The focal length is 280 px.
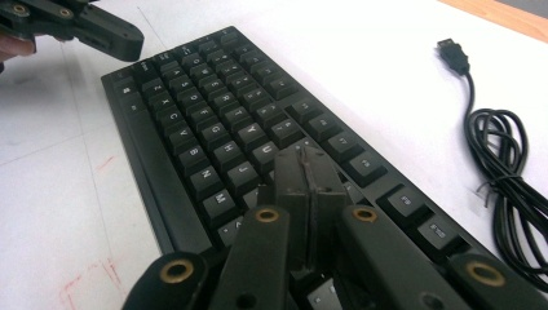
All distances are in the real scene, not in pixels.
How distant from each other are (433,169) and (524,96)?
113mm

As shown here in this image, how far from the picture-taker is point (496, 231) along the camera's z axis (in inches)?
5.83

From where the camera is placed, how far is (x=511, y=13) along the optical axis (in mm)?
288

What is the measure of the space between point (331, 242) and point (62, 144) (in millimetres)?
217

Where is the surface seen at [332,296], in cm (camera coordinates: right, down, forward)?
(2.4, 5.9, 11.5)

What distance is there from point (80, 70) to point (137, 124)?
0.436ft

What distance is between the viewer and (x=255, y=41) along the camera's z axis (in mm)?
282

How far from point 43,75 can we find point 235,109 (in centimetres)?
20.8

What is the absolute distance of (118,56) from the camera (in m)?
0.198

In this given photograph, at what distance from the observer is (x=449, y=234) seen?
0.418ft

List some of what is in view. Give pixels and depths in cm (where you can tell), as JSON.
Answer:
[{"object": "coiled black cable", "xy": [511, 168]}, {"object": "keys", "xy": [213, 129], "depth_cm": 17.9}]

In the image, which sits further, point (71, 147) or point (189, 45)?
point (189, 45)

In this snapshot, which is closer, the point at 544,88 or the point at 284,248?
the point at 284,248

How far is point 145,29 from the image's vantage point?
1.018 ft

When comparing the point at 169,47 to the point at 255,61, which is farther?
the point at 169,47

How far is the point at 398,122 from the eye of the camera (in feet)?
0.673

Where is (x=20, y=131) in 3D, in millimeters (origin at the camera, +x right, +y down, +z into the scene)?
(-197, -18, 217)

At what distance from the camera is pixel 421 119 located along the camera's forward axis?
0.205 m
